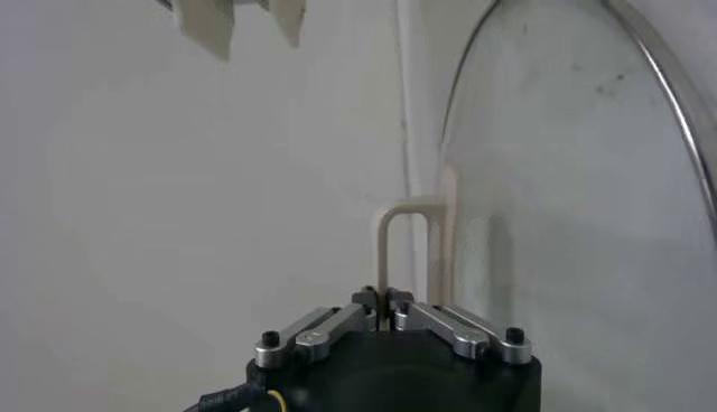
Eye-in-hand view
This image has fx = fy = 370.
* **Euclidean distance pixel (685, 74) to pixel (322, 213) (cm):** 51.6
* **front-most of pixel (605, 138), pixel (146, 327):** pixel (605, 138)
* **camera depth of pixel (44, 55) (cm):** 55.6
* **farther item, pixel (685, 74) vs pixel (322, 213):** pixel (322, 213)
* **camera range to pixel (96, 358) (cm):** 60.0
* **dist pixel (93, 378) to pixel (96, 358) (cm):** 3.5
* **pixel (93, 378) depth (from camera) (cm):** 60.3
